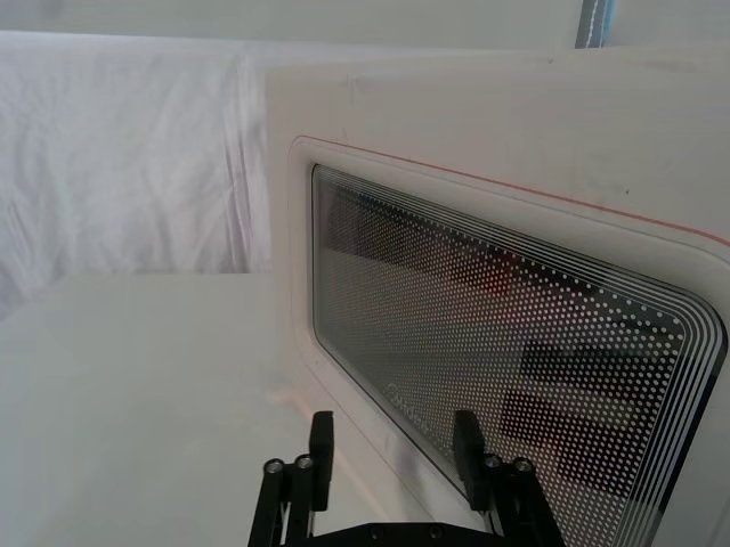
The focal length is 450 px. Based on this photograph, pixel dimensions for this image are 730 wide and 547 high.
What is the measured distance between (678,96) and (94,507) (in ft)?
1.188

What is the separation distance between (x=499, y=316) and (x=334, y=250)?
0.407ft

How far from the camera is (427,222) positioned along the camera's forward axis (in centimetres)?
19.2

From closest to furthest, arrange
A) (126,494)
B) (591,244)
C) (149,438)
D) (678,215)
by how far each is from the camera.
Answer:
(678,215), (591,244), (126,494), (149,438)

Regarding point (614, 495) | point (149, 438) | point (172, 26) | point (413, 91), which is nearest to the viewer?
point (614, 495)

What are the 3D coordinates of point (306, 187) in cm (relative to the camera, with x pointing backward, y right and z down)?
(-28.2, -3.9, -5.5)

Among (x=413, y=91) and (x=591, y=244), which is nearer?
(x=591, y=244)

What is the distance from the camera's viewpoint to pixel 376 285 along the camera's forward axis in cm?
24.0

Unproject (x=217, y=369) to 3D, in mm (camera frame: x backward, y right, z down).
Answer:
(-424, -142, 90)

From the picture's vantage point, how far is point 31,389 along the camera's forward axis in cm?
39.1

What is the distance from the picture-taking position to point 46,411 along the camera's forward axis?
0.366 meters

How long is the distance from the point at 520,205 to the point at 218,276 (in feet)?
1.785

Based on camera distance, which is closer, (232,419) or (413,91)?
(413,91)

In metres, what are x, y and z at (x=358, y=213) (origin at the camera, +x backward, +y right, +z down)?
(-0.239, -0.005, -0.032)

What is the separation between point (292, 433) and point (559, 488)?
0.745ft

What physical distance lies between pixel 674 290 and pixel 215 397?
359mm

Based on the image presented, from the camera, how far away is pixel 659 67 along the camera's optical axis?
0.104 m

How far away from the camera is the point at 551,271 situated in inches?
6.20

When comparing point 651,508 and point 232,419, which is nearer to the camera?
point 651,508

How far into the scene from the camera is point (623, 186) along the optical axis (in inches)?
4.54

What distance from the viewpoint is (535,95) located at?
5.18 inches

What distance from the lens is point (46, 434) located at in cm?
34.3

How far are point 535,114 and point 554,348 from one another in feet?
0.267
